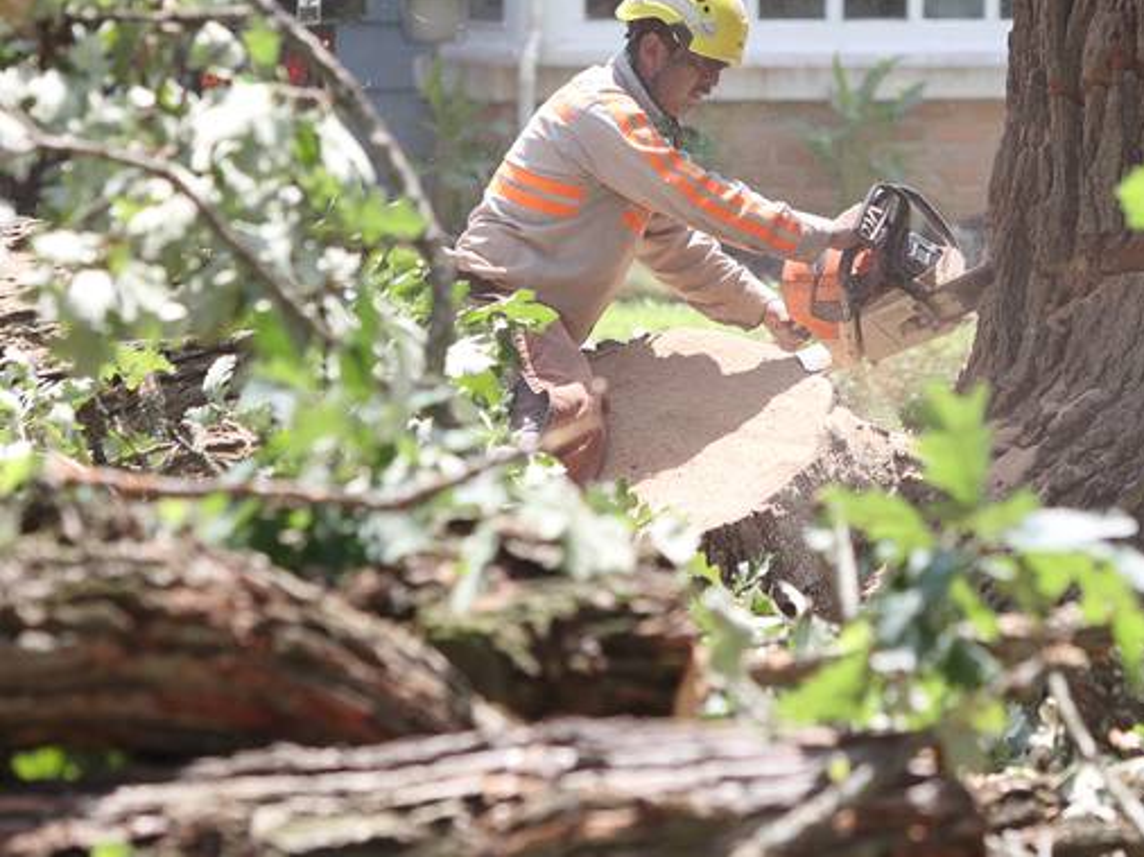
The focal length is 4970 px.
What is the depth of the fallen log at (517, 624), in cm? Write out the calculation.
Endpoints: (338, 587), (689, 587)
Physical span ≈ 28.4 cm
Span in the image = 689 - 338 = 351 px
Depth = focal length * physical span / span in the image = 4970 * 28.4 / 351 = 402.1 cm
